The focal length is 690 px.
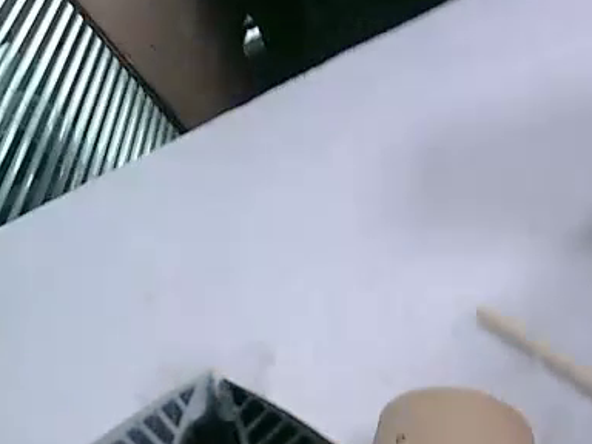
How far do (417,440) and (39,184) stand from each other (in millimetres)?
799

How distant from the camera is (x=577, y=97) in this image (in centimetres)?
35.6

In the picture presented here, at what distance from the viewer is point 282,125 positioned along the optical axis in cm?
48.1

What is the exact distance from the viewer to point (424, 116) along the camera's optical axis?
0.409 m

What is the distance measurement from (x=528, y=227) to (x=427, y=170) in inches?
2.91

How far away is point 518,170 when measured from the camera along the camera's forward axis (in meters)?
0.345

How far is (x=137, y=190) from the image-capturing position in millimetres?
528

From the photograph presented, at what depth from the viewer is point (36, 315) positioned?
0.485 metres

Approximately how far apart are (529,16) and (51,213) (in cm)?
39.1

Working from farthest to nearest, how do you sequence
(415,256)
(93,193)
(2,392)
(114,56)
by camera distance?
(114,56), (93,193), (2,392), (415,256)

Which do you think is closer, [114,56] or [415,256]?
[415,256]

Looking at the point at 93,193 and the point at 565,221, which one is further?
the point at 93,193

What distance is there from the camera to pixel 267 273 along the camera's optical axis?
1.279 feet

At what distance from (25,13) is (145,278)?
2.206 feet

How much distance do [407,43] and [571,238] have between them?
0.206 m

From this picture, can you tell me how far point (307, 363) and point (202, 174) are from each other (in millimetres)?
204

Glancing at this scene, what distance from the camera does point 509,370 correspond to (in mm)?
279

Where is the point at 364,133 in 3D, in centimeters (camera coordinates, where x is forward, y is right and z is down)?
(42.9, 4.1, -5.3)

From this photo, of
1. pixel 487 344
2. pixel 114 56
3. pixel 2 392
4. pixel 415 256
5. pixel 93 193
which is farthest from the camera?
pixel 114 56

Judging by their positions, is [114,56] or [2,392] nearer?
[2,392]

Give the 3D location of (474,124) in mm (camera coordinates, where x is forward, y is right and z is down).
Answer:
(384, 95, -52)

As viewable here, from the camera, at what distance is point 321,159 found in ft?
1.422

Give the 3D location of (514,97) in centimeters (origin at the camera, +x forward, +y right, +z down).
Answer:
(38.0, 11.4, -6.5)
